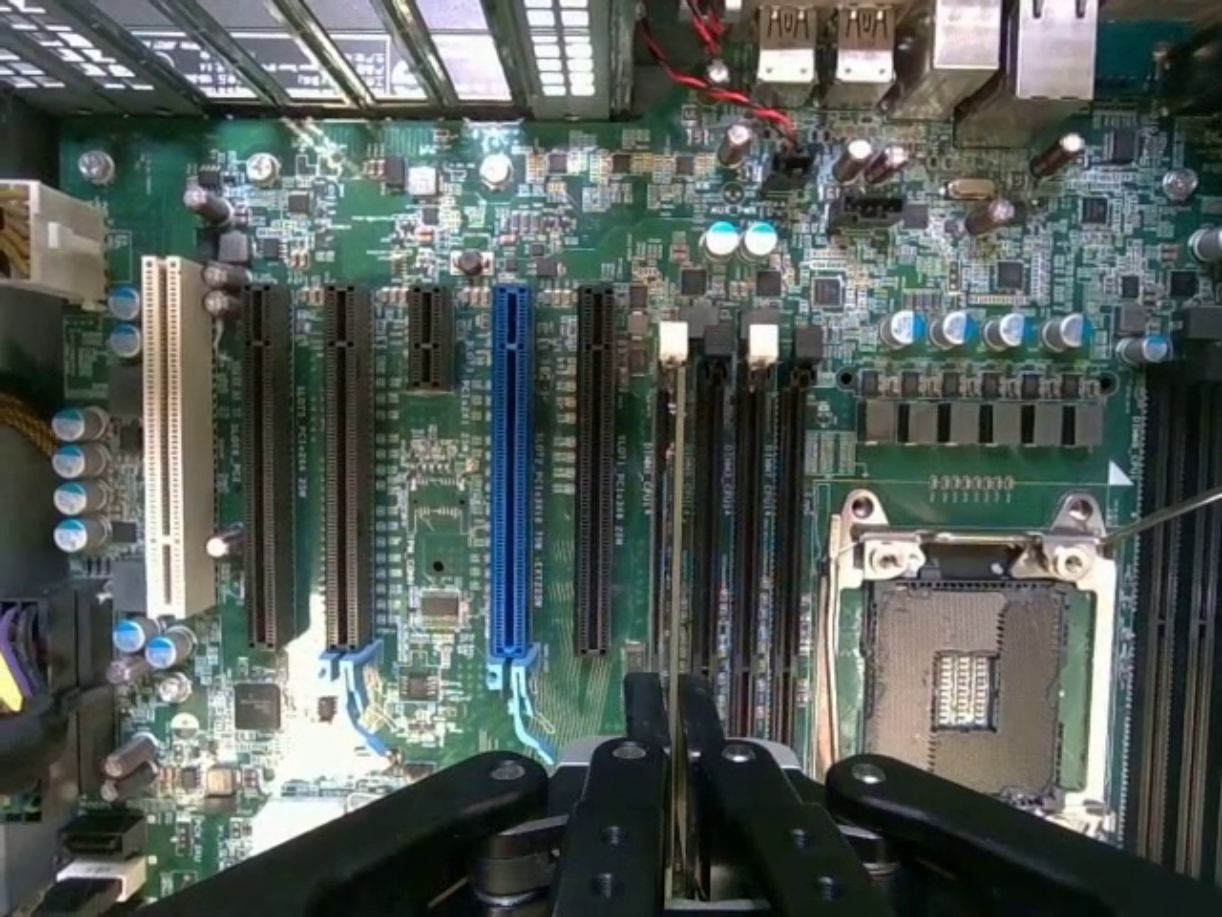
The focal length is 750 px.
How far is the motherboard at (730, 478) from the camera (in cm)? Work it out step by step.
Physical size ≈ 26.4 cm
Opposite edges: (104, 508), (1140, 460)
Size in pixels = √((1140 - 104)² + (508 - 460)²) = 1037 px
Distance from the camera = focal length × physical size / size in pixels = 750 × 26.4 / 1037 = 19.1 cm
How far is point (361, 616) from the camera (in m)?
0.187
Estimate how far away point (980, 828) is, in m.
0.087
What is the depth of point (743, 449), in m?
0.186
